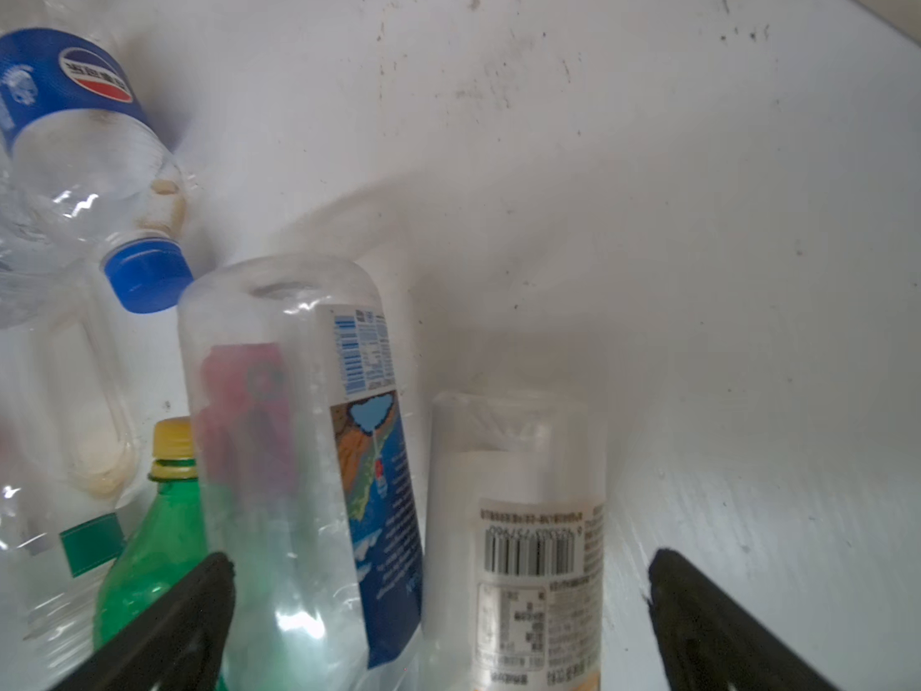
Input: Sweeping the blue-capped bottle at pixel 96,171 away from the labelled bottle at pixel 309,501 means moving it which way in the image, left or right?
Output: left
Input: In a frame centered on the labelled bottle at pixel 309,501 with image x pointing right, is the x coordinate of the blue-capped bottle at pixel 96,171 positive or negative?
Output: negative
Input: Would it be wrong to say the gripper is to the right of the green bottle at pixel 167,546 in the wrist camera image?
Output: no
